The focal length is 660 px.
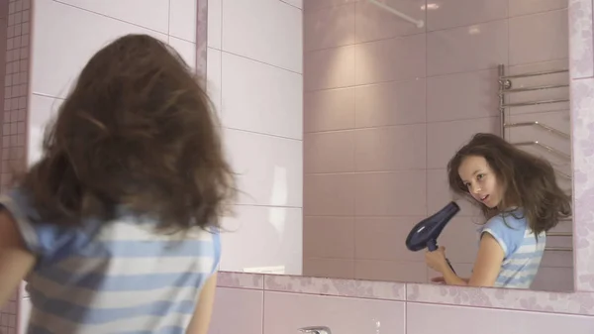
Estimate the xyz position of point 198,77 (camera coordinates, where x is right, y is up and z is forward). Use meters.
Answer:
(-0.15, 0.14, 1.00)

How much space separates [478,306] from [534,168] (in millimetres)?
297

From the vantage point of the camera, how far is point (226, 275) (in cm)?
176

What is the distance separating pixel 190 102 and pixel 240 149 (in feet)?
2.96

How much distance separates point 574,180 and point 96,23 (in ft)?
3.84

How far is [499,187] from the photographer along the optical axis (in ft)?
4.42

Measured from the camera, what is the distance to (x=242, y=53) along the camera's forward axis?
187cm

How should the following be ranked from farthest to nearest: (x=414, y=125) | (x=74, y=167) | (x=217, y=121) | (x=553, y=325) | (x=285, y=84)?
(x=285, y=84)
(x=414, y=125)
(x=553, y=325)
(x=217, y=121)
(x=74, y=167)

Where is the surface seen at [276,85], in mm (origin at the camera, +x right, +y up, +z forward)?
(-55, 218, 1776)

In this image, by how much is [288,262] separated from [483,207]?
0.52 meters

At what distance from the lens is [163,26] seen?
1831 millimetres

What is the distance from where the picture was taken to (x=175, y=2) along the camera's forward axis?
1.86 metres

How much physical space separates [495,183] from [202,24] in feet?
3.19

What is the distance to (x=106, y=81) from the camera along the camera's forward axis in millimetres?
870

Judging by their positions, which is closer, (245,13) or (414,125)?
(414,125)

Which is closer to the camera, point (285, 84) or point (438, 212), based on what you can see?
point (438, 212)

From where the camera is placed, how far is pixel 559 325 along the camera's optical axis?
124 centimetres

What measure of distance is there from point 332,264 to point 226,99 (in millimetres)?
584

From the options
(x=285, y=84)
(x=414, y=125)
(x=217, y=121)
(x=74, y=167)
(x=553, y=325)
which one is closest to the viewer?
(x=74, y=167)

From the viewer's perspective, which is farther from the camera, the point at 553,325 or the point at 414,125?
the point at 414,125

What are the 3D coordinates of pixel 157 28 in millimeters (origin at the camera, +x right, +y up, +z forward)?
(-384, 382, 1821)

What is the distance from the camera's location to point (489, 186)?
4.45 ft

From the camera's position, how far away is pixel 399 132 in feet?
4.87
